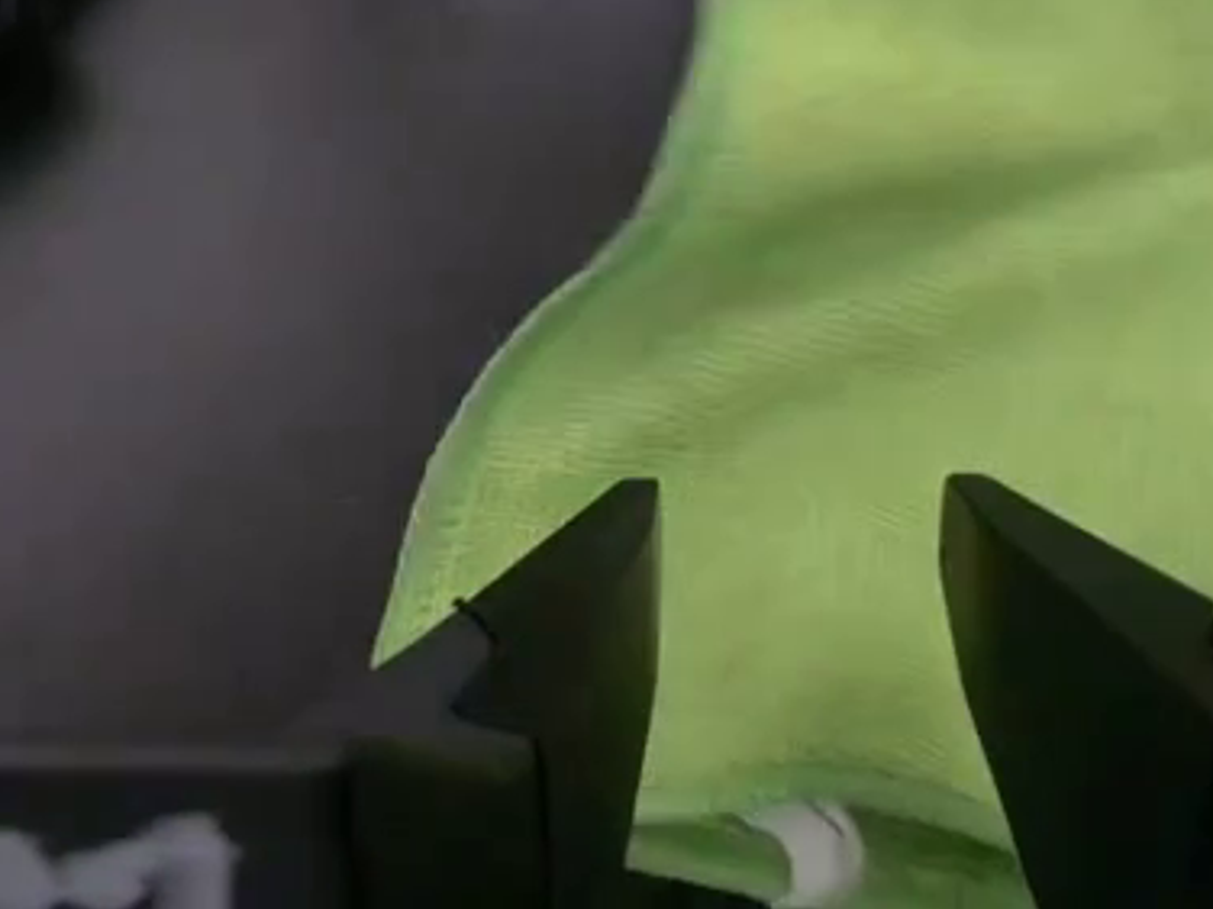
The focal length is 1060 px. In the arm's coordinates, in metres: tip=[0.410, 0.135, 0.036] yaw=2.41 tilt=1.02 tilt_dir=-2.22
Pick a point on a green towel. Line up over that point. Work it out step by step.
Green towel: pixel (1179, 211)
Spot straight below the gripper: (816, 642)
Offset right in the picture ≈ 0.065 m
Offset up in the picture ≈ 0.072 m
Picture right, in the arm's axes = (cos(yaw), sin(yaw)) = (cos(2.41), sin(2.41)) = (-0.744, 0.668)
Picture up, in the arm's axes = (-sin(yaw), cos(yaw)) = (-0.668, -0.744)
Move = offset right × picture right + offset up × picture up = 0.065 × (-0.744, 0.668) + 0.072 × (-0.668, -0.744) = (-0.096, -0.010) m
Target = tip + move = (0.410, 0.135) + (-0.096, -0.010) = (0.314, 0.125) m
Length of the move = √((-0.096)² + (-0.010)²) = 0.097 m
Lined up before moving (within 0.02 m)? 0.097 ≥ 0.02, so no
